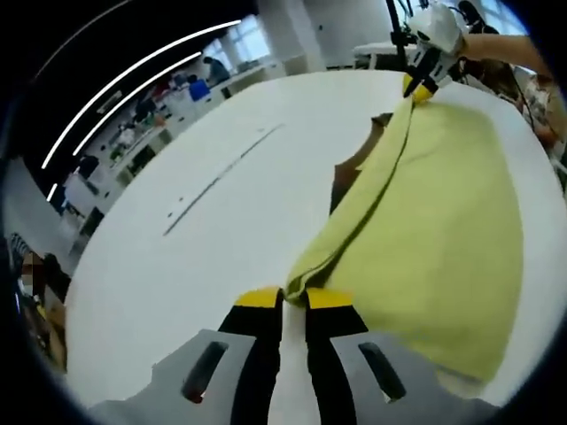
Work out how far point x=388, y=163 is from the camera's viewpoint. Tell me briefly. Point x=388, y=163 has a depth from the camera of 176 mm.
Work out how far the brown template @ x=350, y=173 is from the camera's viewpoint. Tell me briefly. The brown template @ x=350, y=173 has a depth from the camera of 192 mm.
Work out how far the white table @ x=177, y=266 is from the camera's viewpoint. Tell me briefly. The white table @ x=177, y=266 has a depth from the camera of 191 mm.
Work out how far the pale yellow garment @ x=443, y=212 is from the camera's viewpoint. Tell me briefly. The pale yellow garment @ x=443, y=212 has a depth from the camera of 122 mm.
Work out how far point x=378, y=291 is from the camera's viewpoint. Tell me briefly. Point x=378, y=291 has a depth from the camera of 109 mm.
